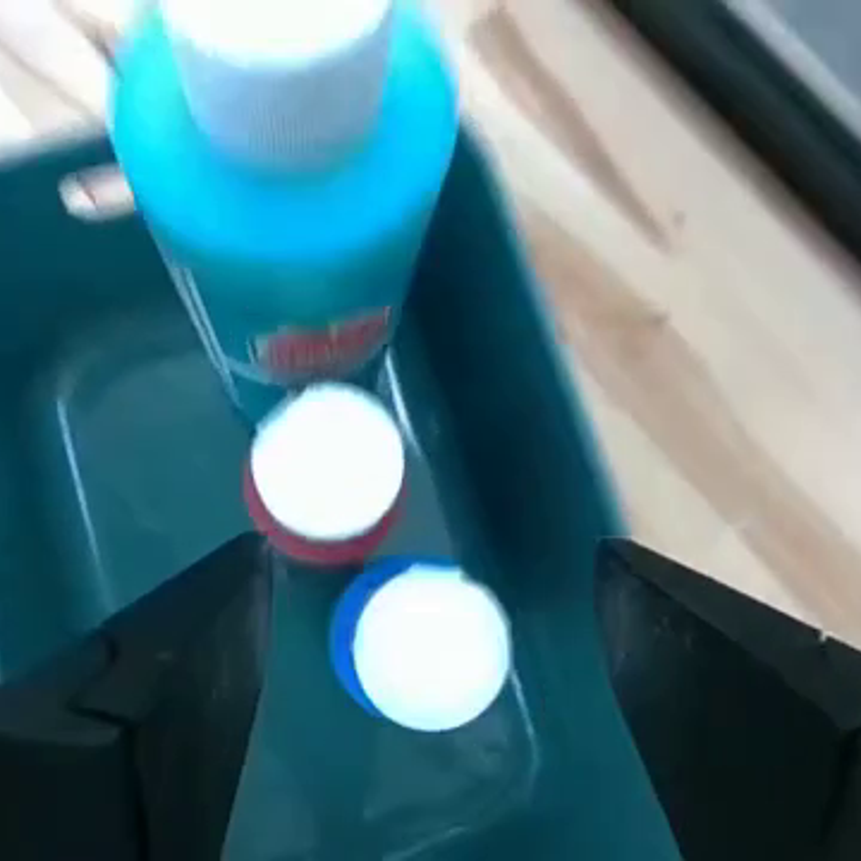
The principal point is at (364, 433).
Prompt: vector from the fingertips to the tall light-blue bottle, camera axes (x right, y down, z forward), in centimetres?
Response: (-2.0, -5.5, -1.9)

